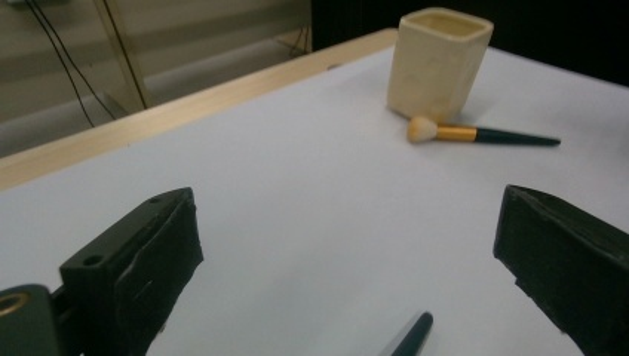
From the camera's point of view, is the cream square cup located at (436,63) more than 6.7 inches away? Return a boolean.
true
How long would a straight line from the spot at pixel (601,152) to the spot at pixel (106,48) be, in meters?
1.478 meters
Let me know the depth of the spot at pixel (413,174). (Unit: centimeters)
32.9 centimeters
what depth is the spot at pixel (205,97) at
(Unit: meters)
0.466 meters
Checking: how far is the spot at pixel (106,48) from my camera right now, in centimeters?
121.1 centimeters
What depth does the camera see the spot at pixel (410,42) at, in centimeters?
34.3 centimeters
